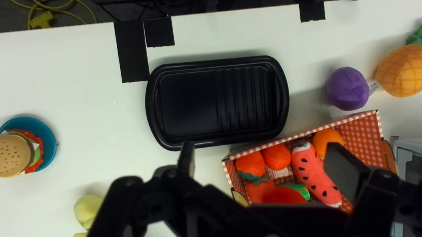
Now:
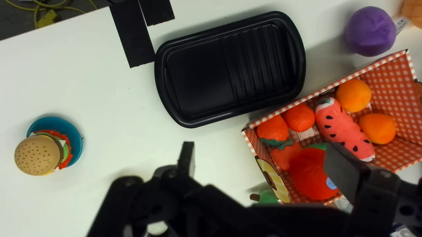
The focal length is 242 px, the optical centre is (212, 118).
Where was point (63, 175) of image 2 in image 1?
[28, 181]
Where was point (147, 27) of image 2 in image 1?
[147, 48]
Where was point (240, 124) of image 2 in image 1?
[220, 155]
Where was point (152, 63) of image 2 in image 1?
[145, 82]
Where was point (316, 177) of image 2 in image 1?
hidden
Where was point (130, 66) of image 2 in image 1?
[123, 81]
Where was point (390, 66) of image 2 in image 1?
[362, 122]
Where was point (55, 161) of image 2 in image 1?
[23, 164]
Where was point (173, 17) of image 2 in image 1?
[173, 44]
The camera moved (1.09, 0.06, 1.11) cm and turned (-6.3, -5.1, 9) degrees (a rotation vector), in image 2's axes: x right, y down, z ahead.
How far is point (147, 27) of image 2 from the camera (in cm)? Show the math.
Match in image 1: (147, 48)
Lens distortion: small
Corrected for the turn = (147, 48) rotated by (6.3, 5.1, -9) degrees = (155, 30)
Parallax in x = 155 - 147 = 8 px, too small to triangulate
Depth by eye: about 41.5 cm
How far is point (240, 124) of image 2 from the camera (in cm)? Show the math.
Match in image 1: (220, 155)
Lens distortion: small
Corrected for the turn = (220, 155) rotated by (6.3, 5.1, -9) degrees = (245, 125)
Parallax in x = 245 - 240 = 5 px, too small to triangulate
Depth by eye: about 46.8 cm
